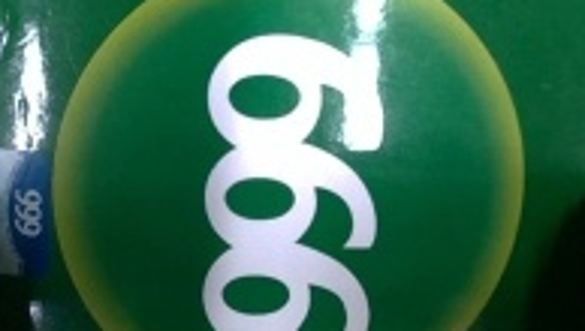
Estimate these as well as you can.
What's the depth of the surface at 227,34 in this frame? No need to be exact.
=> 7 cm
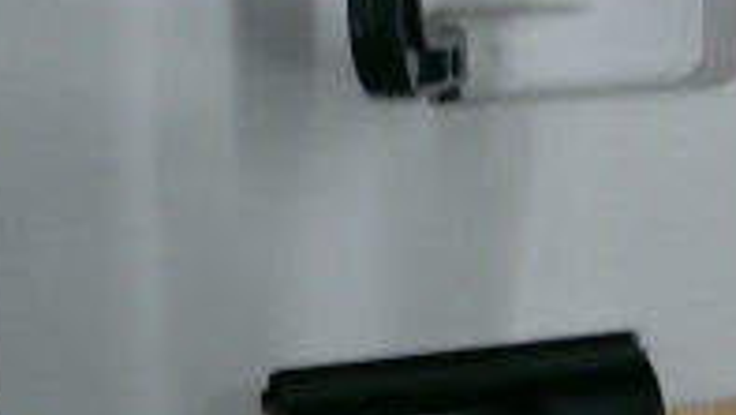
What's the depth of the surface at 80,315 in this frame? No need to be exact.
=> 13 cm
